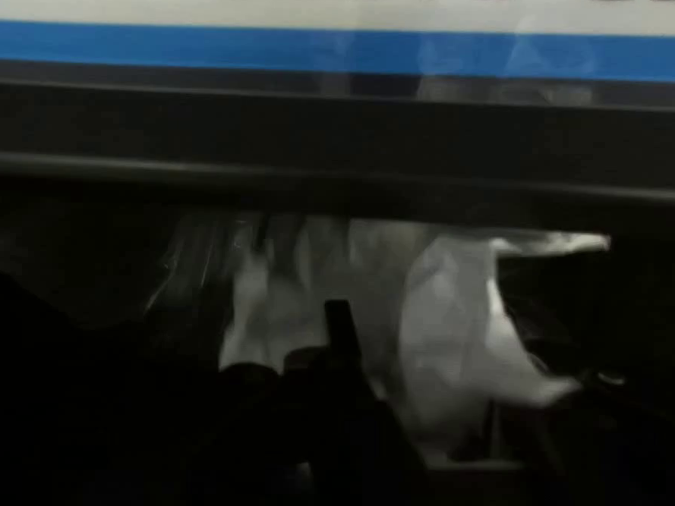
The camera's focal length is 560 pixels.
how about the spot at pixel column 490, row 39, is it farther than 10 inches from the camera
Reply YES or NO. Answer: NO
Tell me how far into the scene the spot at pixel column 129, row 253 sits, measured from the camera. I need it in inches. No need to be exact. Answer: 13 inches
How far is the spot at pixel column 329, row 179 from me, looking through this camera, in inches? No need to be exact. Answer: 4 inches
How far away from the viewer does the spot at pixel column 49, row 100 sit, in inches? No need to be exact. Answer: 5 inches
